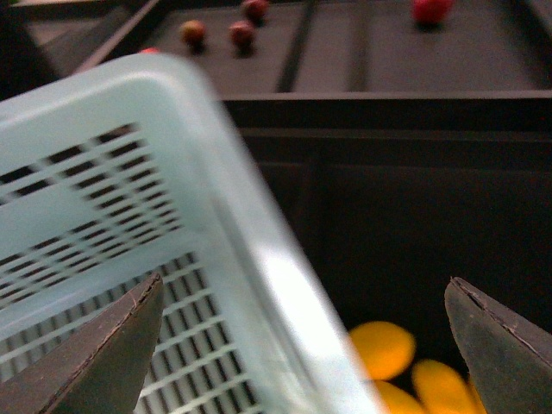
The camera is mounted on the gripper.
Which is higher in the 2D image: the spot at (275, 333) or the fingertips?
the fingertips
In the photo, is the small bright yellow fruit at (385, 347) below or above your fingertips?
below
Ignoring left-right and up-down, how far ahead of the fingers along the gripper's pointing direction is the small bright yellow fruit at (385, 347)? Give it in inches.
8
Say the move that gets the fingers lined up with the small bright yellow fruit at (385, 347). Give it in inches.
5 to the right and 11 down
